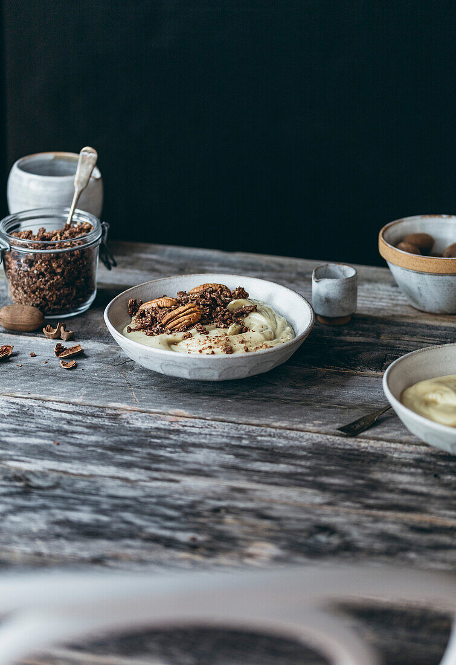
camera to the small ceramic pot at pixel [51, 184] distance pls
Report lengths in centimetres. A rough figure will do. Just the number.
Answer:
97
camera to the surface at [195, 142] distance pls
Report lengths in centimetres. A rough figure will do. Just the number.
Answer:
115
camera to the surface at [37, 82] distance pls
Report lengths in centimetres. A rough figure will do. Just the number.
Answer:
116
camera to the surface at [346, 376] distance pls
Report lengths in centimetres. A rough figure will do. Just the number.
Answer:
77
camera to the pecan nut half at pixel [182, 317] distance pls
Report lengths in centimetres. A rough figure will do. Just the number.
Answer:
78
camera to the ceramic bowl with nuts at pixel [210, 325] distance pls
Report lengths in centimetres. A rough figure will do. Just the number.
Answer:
78
